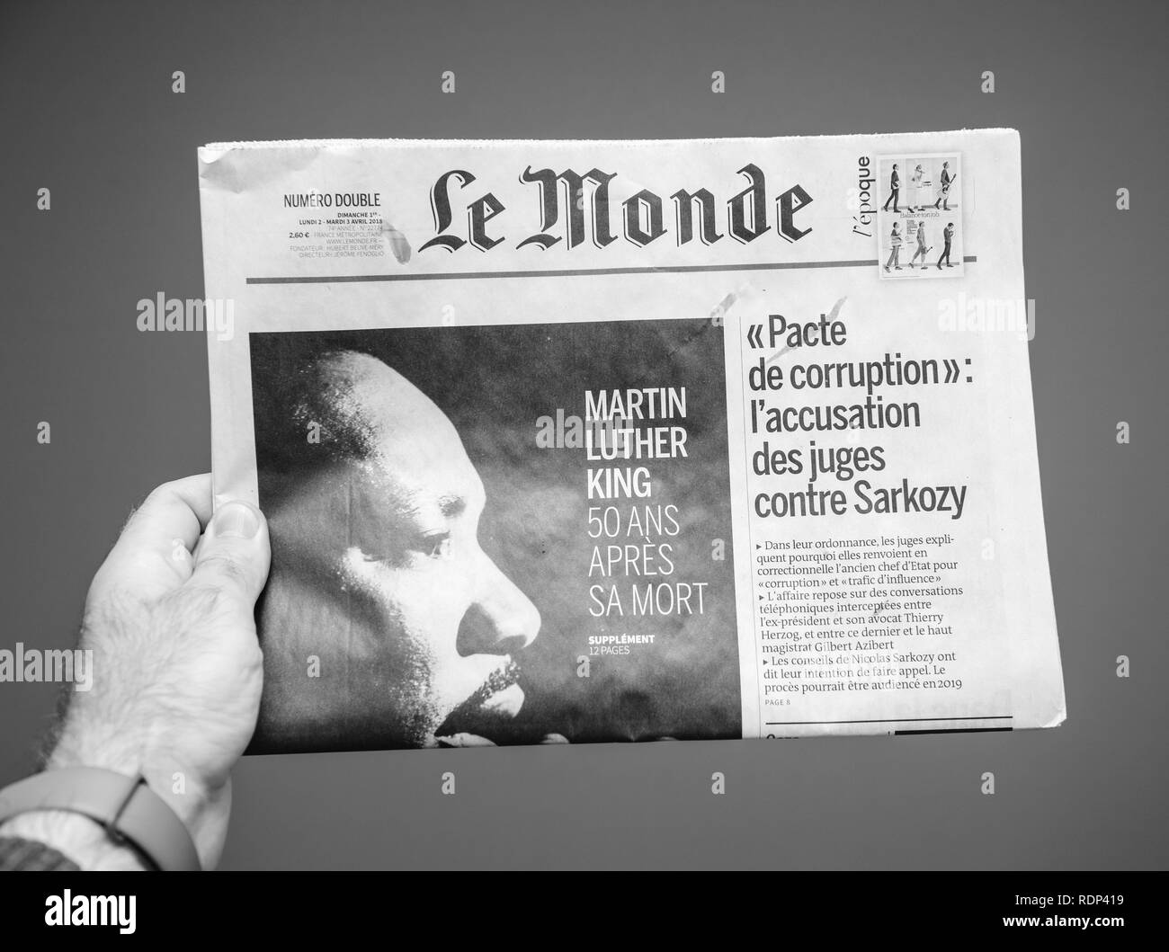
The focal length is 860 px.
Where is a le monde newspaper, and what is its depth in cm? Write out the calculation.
Pixel: (630, 438)
Edges: (217, 403), (1037, 473)
Size in pixels = sqrt((1037 - 217)^2 + (473 - 403)^2) = 823 px
Actual size ≈ 32.1 cm
Distance = focal length * actual size / size in pixels = 860 * 32.1 / 823 = 33.5 cm
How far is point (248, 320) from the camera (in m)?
0.33
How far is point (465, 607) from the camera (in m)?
0.33
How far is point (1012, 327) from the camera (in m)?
0.33
